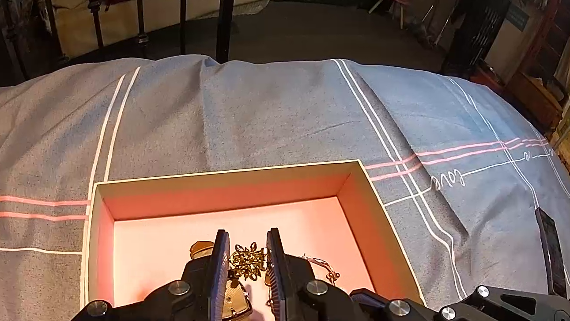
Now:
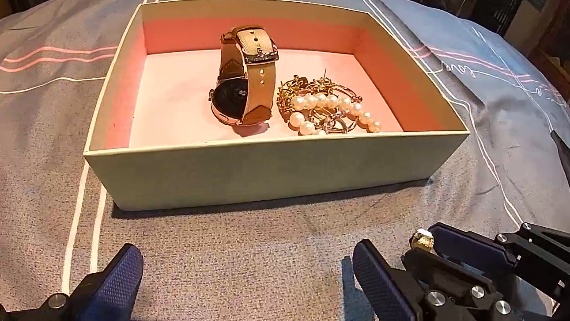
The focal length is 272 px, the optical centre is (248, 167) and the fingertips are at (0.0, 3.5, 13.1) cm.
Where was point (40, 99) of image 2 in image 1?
[17, 276]
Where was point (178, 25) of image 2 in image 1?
[141, 199]
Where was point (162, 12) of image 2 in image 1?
[121, 189]
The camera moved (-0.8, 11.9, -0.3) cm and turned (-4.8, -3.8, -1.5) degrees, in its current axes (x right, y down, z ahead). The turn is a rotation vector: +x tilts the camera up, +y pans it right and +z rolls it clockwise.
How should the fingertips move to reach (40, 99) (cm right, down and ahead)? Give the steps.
In image 1: (17, 276)
Lens distortion: too large to triangulate
Depth ≈ 16.4 cm
Right of the camera ≈ -16.6 cm
Down from the camera ≈ -5.4 cm
From the fingertips = (right, down, depth) − fingertips = (-16.6, -5.4, 16.4) − (0.0, 3.5, 13.1) = (-16.6, -8.9, 3.3) cm
Is that point where the fingertips would close? no
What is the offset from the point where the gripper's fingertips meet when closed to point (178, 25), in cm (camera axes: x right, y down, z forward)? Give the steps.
In image 1: (141, 199)
Lens distortion: too large to triangulate
Depth ≈ 19.1 cm
Right of the camera ≈ -5.6 cm
Down from the camera ≈ -11.3 cm
From the fingertips = (right, down, depth) − fingertips = (-5.6, -11.3, 19.1) − (0.0, 3.5, 13.1) = (-5.6, -14.8, 6.0) cm
Is that point where the fingertips would close? no
